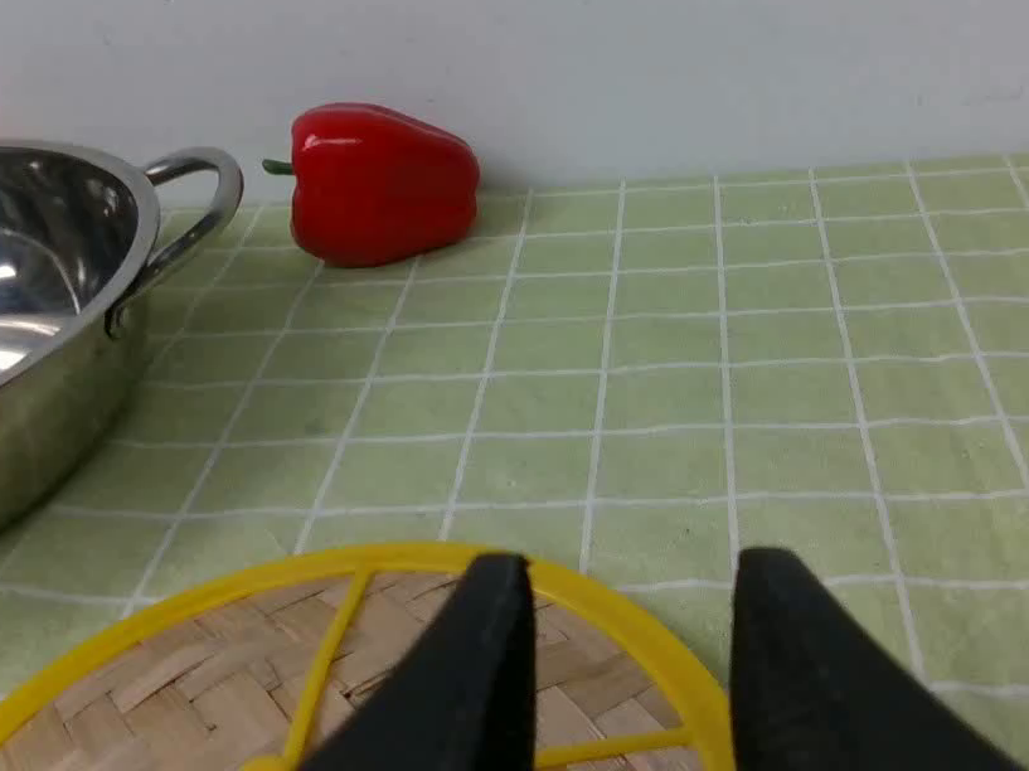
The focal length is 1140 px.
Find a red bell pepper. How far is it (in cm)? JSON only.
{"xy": [384, 170], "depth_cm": 48.9}
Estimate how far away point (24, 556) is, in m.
0.351
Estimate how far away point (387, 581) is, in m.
0.307
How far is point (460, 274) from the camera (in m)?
0.490
